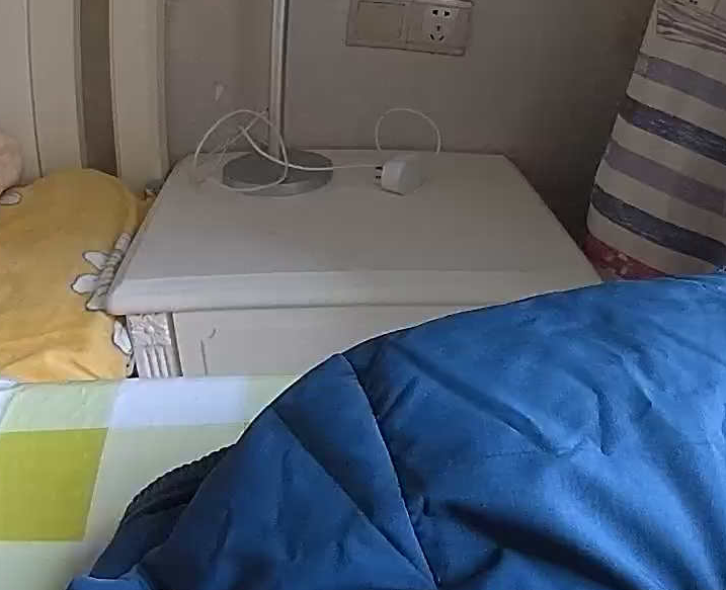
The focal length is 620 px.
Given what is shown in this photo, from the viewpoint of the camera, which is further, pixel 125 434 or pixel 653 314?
pixel 125 434

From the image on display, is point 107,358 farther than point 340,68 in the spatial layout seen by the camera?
No

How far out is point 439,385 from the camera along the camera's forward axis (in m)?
0.143

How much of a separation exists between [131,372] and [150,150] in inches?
15.03

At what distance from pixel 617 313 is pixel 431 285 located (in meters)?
0.459

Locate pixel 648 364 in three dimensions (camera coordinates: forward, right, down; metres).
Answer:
(0.145, 0.071, 0.016)

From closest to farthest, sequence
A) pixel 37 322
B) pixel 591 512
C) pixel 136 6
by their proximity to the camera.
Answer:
pixel 591 512 → pixel 37 322 → pixel 136 6

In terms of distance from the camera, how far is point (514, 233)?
2.391 ft

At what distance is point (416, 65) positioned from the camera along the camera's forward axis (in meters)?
0.881

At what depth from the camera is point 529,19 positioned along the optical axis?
0.852m

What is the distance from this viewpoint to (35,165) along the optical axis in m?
0.848

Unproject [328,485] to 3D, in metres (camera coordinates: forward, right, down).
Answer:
(0.125, -0.008, 0.039)

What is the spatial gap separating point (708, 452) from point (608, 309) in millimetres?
56

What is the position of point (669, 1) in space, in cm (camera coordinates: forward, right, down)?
(62.2, 33.6, -36.7)

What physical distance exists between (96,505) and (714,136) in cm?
68.7

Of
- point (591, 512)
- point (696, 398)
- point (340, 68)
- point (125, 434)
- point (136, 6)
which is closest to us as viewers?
point (591, 512)

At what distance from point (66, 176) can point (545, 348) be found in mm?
831

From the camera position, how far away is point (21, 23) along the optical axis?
0.738m

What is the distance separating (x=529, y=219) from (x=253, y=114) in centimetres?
41.8

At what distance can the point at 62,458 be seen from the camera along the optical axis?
222 mm

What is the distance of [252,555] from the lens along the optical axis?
0.114 metres

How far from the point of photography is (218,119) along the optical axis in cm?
89.0

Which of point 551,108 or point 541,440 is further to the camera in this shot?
point 551,108
